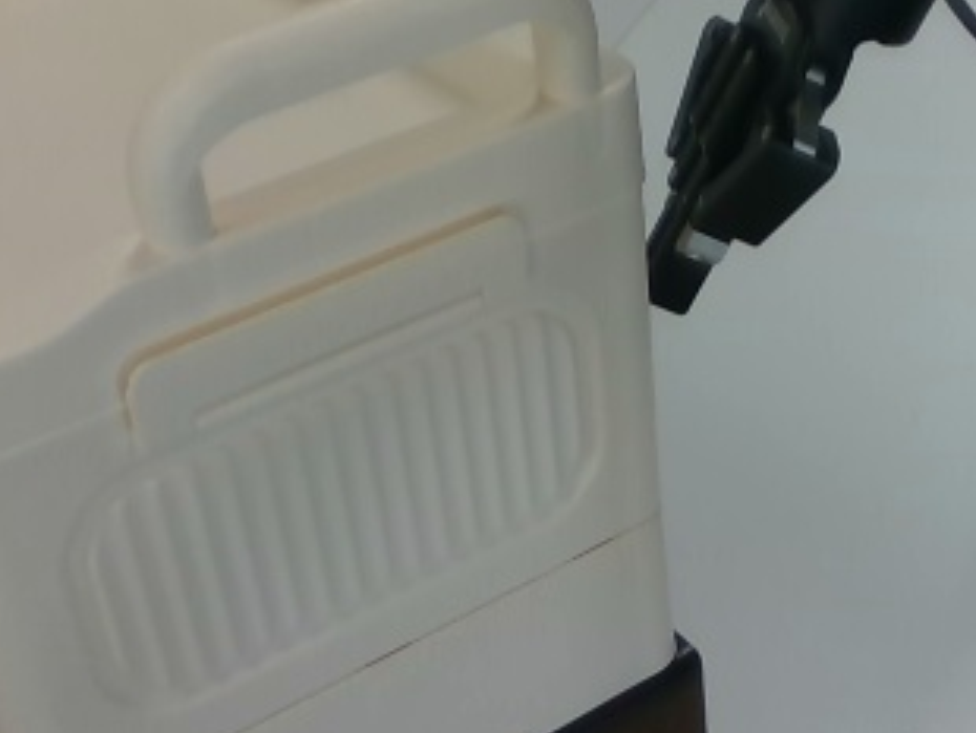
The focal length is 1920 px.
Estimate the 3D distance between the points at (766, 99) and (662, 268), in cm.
8.2
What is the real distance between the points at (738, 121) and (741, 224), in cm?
3.7
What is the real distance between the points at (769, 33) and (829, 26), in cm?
3.9
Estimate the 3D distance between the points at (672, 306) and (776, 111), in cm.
9.4
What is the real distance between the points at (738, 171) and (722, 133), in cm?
2.8
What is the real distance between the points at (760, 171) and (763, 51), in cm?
4.9
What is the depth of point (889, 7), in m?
0.657
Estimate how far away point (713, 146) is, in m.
0.691
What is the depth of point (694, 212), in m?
0.703
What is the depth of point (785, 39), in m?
0.673
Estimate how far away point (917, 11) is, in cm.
66.7
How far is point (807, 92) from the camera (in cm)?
66.0
